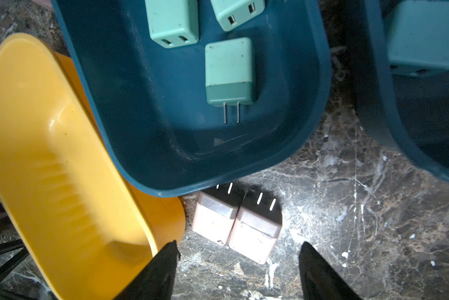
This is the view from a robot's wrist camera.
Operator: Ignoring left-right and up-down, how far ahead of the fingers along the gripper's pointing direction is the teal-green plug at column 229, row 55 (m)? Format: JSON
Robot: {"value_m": 0.091}
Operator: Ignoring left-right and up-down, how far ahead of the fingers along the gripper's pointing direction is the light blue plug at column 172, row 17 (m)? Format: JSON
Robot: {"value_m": 0.115}
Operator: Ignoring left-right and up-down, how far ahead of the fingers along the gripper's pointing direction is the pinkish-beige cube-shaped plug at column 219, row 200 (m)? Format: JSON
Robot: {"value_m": 0.062}
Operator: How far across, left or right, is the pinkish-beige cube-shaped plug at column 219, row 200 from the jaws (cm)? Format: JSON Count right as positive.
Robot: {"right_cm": -1.7}
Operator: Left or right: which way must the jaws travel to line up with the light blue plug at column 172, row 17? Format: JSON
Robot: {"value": "left"}
